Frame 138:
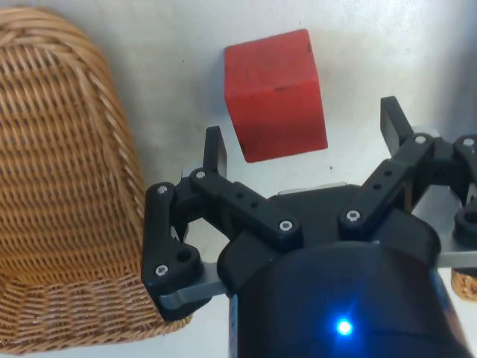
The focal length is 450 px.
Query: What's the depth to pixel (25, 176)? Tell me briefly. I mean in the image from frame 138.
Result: 31.7cm, roughly.
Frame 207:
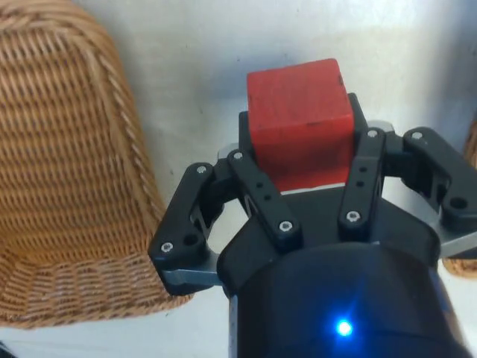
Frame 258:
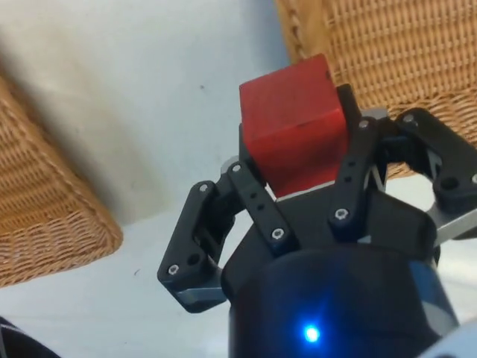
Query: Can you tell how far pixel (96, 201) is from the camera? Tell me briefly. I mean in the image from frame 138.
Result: I'd say 33.8cm.
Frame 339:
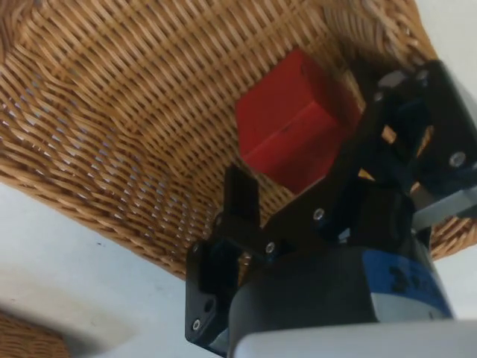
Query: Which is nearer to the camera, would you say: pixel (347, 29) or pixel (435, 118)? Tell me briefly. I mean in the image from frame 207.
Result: Pixel (347, 29).
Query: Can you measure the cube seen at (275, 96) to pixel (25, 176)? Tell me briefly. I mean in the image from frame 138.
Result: Just about 19.1cm.
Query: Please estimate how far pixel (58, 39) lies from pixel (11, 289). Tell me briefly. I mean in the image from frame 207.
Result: Around 25.5cm.
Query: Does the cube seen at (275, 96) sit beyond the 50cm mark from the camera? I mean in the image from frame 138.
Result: no
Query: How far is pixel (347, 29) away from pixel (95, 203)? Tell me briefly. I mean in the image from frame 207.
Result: That's roughly 23.1cm.
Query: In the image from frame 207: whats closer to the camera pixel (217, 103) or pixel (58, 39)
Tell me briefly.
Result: Should be pixel (58, 39).
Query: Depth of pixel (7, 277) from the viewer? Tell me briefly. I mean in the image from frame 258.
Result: Close to 48.6cm.
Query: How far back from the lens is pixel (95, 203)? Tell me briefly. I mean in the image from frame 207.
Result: Its depth is about 36.9cm.
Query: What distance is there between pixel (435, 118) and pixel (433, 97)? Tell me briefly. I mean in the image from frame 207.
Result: Just about 2.0cm.
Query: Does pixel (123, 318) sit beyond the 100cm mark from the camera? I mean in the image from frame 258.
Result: no
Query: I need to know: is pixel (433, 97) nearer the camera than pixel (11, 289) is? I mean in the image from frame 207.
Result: yes
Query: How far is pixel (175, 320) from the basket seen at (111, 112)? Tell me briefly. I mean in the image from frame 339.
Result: About 29.2cm, straight-line.
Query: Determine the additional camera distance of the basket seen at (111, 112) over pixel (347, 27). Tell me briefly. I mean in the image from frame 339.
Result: 5.0cm more distance.
